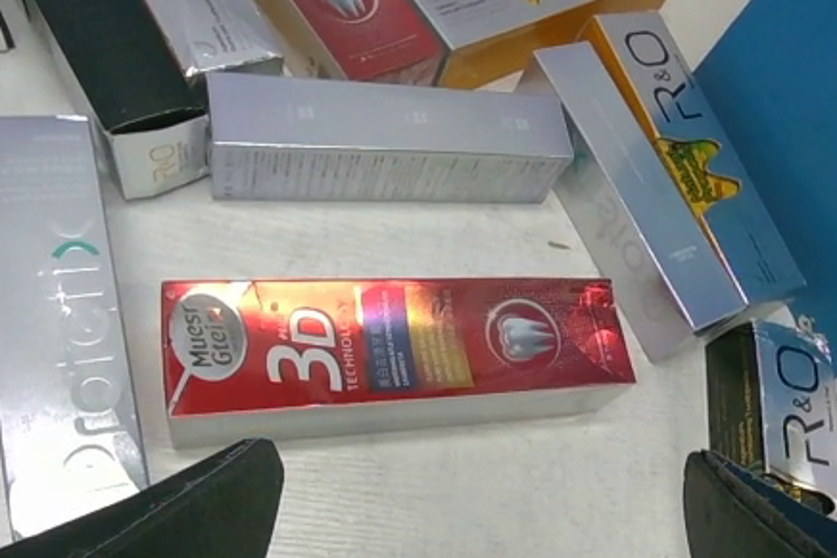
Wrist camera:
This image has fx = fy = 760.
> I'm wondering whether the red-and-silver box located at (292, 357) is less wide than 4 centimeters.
No.
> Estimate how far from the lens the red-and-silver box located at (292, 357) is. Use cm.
29.1 centimeters.
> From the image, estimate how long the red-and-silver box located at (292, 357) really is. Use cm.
19.1 centimeters.
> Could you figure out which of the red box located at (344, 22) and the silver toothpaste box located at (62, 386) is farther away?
The red box.
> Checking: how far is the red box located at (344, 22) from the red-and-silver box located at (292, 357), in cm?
17.5 centimeters.
